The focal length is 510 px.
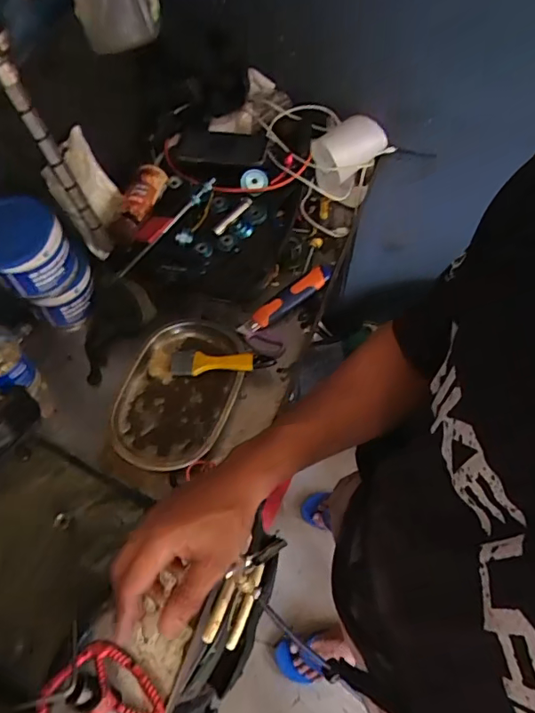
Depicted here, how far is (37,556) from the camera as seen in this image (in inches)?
23.49

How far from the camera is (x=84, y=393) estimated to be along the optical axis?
2.568 ft

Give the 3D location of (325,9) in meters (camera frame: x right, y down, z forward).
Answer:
(0.094, -0.561, 0.825)

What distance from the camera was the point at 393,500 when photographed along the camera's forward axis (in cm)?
44.7

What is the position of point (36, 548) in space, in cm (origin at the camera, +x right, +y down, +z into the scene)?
(-27.2, 22.7, 60.2)

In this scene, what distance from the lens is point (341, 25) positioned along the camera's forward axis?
2.882 ft

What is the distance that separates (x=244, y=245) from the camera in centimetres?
76.5

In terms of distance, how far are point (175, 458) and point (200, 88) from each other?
637 mm

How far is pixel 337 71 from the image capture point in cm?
97.5

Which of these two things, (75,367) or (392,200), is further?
(392,200)

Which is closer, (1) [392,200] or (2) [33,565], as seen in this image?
(2) [33,565]

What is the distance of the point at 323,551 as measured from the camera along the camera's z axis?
1.390 m

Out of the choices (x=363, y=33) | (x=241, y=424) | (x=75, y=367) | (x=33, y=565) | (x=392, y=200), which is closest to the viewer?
(x=33, y=565)

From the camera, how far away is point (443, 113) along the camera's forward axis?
0.842 metres

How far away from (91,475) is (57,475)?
1.73 inches

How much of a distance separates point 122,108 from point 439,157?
56.0 cm

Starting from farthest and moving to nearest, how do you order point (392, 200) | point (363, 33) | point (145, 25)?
point (392, 200) → point (363, 33) → point (145, 25)

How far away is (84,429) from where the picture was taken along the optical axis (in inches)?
31.43

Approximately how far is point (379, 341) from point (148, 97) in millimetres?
617

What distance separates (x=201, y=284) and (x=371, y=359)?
345mm

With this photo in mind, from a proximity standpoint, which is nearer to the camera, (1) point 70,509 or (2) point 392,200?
(1) point 70,509

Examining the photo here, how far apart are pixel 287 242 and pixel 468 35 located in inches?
16.14

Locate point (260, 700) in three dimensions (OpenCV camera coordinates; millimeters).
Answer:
(-16, 815, 1213)
